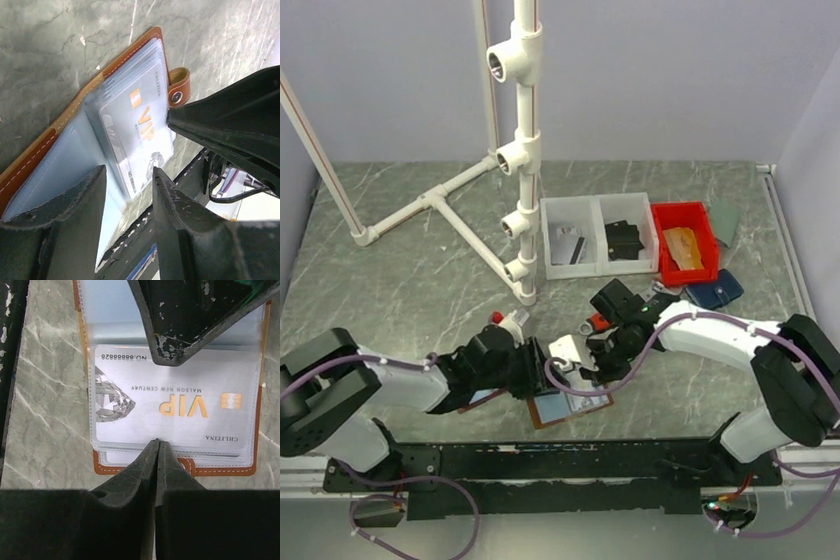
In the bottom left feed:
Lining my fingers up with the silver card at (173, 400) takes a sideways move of 0.9 cm to the right.
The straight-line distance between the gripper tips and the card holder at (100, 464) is 4.5 cm.
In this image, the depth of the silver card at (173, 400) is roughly 14.4 cm.
